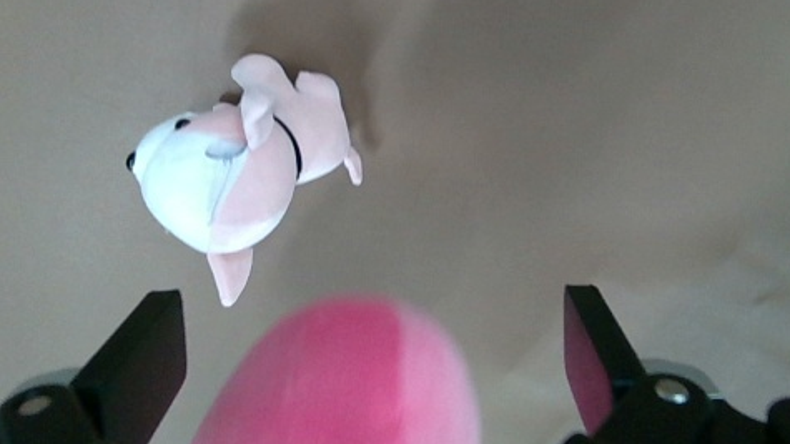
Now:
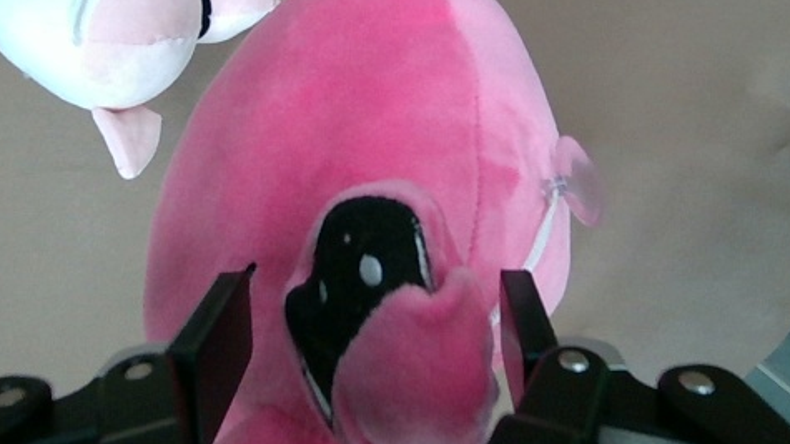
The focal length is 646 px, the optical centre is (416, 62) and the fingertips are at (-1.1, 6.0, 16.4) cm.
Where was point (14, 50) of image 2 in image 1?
[162, 218]
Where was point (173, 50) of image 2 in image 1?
[275, 219]
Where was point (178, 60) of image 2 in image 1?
[277, 220]
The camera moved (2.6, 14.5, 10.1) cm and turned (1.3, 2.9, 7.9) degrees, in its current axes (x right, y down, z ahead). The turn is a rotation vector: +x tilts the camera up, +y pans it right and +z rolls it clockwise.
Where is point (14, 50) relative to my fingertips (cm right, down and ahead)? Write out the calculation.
In image 1: (162, 218)
Lens distortion: small
Without the rotation = (162, 218) rotated by (-1.3, -2.9, -7.9) degrees = (148, 274)
Shift in y = 274 − 50 = 224 px
Pixels from centre = 274 − 62 = 212 px
Depth = (focal length × move down − pixels from centre × move ahead) / shift = (646 × 14.5 − 212 × 10.1) / 224 = (9367 − 2141.2) / 224 = 7225.8 / 224 = 32.3 cm
Right of the camera ≈ -20.3 cm
Down from the camera ≈ -0.6 cm
Offset = (right, down, depth) − fingertips = (-20.3, -0.6, 32.3) − (-1.1, 6.0, 16.4) = (-19.2, -6.6, 15.9) cm
Between the fingers? no
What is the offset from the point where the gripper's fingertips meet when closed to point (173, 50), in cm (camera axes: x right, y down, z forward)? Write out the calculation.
In image 1: (275, 219)
Lens distortion: small
Without the rotation = (275, 219) rotated by (-1.3, -2.9, -7.9) degrees = (264, 257)
Shift in y = 257 − 50 = 207 px
Pixels from centre = 257 − 62 = 195 px
Depth = (focal length × move down − pixels from centre × move ahead) / shift = (646 × 14.5 − 195 × 10.1) / 207 = (9367 − 1969.5) / 207 = 7397.5 / 207 = 35.7 cm
Right of the camera = (x − centre x) × depth / focal length = (173 − 416) × 35.7 / 646 = -13.4 cm
Down from the camera = (y − centre y) × depth / focal length = (50 − 62) × 35.7 / 646 = -0.7 cm
Offset = (right, down, depth) − fingertips = (-13.4, -0.7, 35.7) − (-1.1, 6.0, 16.4) = (-12.3, -6.7, 19.3) cm
Between the fingers? no
